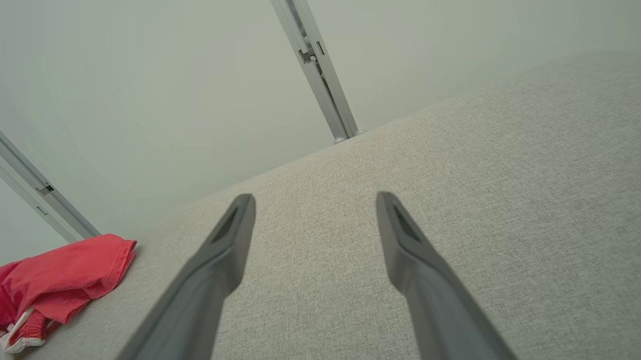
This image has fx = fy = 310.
Input: Next: depth of the point at (554,17) minus depth of the point at (612,219). [cm] Tell me briefly.
Output: Looks like 47.8 cm.
Input: What's the depth of the point at (578,247) in this frame? [cm] Tell me briefly.
Output: Looks like 21.4 cm.
Input: Which one's further back, the point at (135,204) or the point at (597,132)? Answer in a sentence.
Output: The more distant is the point at (135,204).
Input: Estimate how far the point at (612,219) lies from the point at (545,221) in the physical scene. [cm] Tell me briefly.
Output: Roughly 4.0 cm.
Input: Is the point at (545,221) more distant from the camera than 10 cm? Answer yes or no.
Output: Yes
Input: Let me check the distance from the point at (554,17) to the point at (135,204). [cm] Tell me briefly.
Output: About 132.4 cm.
